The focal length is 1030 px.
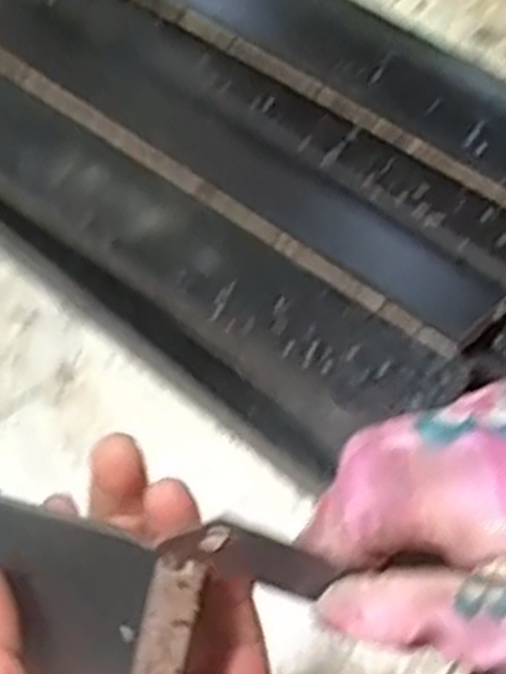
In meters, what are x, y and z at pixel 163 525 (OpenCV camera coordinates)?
(-0.022, 0.047, 0.259)

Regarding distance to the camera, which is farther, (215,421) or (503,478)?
(215,421)

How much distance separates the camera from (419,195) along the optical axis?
19.71 inches

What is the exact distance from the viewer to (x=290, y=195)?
1.652ft

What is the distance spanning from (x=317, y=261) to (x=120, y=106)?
0.148 metres

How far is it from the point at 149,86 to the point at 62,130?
2.25 inches

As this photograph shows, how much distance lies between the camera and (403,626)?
0.779 ft

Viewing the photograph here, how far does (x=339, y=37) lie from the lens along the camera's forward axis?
584mm

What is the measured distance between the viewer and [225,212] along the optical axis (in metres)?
0.497

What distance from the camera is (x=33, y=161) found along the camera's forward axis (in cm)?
51.9

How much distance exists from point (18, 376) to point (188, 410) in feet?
0.296

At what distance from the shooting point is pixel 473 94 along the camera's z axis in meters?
0.547

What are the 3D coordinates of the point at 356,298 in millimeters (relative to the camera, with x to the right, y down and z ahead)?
(47, -17, 467)

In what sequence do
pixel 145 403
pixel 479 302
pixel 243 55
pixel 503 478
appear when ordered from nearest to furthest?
pixel 503 478 → pixel 479 302 → pixel 145 403 → pixel 243 55

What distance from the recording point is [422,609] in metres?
0.236

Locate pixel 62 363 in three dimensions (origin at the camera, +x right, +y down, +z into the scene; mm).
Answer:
(-95, 14, 531)

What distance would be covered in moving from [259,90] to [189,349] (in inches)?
6.09

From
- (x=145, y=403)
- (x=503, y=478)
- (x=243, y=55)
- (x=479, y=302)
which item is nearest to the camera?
(x=503, y=478)

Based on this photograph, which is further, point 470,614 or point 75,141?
point 75,141

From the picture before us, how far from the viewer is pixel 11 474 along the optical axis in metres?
0.508

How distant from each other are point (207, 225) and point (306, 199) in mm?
51

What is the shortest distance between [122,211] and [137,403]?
0.093 meters

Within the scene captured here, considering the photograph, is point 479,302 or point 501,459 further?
point 479,302
